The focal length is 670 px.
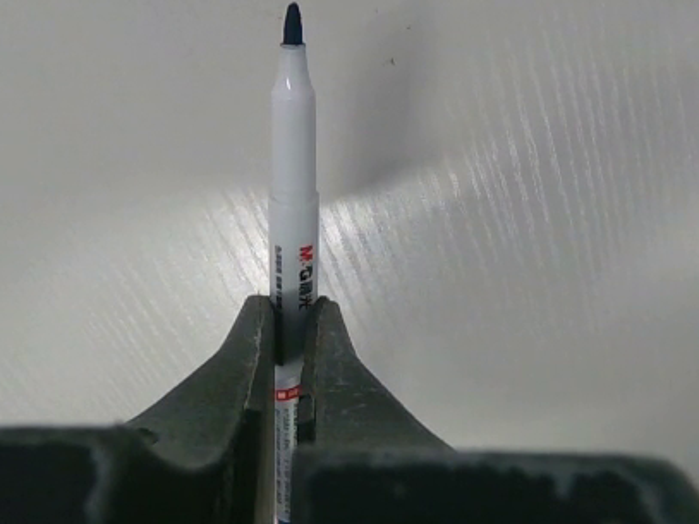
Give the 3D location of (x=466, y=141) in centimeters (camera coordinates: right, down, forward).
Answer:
(2.9, -3.0, 16.7)

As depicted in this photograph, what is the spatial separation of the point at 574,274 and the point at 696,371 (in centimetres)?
5.6

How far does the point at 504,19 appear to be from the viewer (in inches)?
6.02

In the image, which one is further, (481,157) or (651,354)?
(651,354)

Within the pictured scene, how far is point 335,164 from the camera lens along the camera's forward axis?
0.167 metres

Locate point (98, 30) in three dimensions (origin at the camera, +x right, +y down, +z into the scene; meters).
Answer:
(-0.057, -0.053, 0.149)

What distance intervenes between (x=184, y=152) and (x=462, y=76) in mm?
70

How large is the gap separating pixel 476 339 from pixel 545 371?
2.5 centimetres

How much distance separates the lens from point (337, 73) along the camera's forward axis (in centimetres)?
15.7

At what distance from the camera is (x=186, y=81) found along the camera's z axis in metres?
0.156

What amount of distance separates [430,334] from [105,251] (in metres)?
0.093

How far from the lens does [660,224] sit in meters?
0.181

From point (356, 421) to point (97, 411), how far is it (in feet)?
0.478

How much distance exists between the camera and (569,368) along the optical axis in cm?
20.4

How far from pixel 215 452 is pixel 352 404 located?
2.4cm

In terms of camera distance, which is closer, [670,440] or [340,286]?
[340,286]

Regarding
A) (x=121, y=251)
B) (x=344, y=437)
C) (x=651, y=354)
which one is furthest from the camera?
(x=651, y=354)

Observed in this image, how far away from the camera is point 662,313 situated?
0.196 m

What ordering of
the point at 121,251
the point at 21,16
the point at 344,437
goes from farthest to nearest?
the point at 121,251 → the point at 21,16 → the point at 344,437

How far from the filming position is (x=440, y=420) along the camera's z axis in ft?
0.692

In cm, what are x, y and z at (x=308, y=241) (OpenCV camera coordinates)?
(-0.8, -0.4, 13.4)

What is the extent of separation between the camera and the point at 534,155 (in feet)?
0.552
